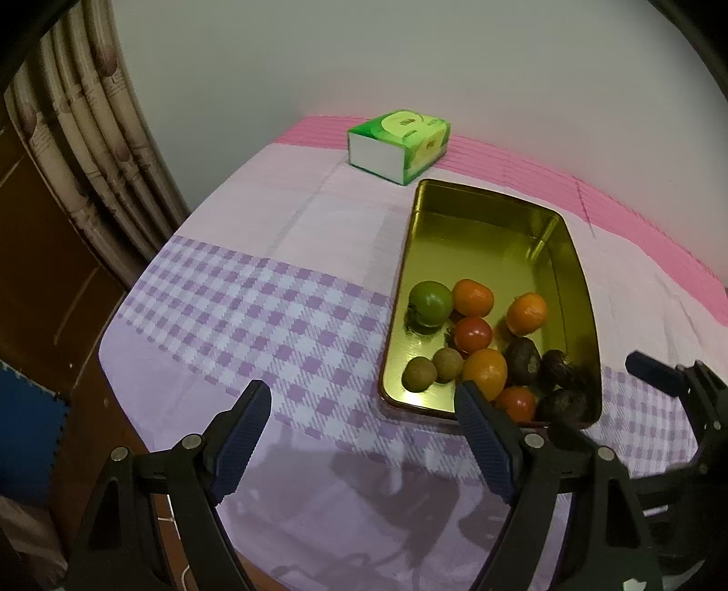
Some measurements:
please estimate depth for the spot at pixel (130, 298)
26.7 centimetres

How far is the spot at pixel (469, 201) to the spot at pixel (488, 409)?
26.3 centimetres

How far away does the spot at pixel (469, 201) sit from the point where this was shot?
28.4 centimetres

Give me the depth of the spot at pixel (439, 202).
29.6 centimetres

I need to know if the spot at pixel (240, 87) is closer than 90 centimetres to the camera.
yes

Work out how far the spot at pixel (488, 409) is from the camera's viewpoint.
8.7 centimetres

